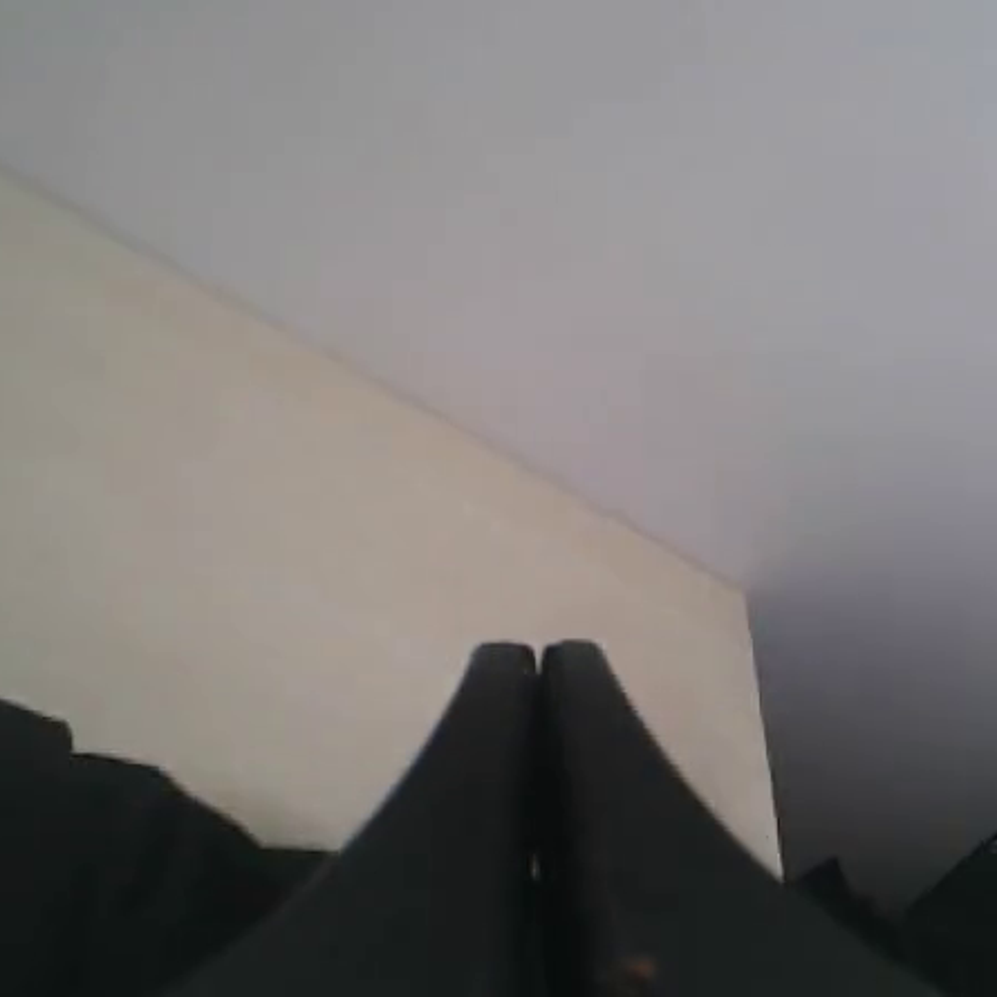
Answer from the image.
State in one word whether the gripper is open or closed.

Closed

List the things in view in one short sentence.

Two dark gripper fingers, a cream wall, a greyish ceiling and some dark shapes along the bottom are in view.

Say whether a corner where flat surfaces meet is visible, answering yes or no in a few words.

Yes, a corner is visible.

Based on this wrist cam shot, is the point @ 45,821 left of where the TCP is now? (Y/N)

Y

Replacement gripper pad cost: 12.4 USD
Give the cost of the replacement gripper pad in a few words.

12.4 USD

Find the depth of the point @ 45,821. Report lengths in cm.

approx. 31.1cm

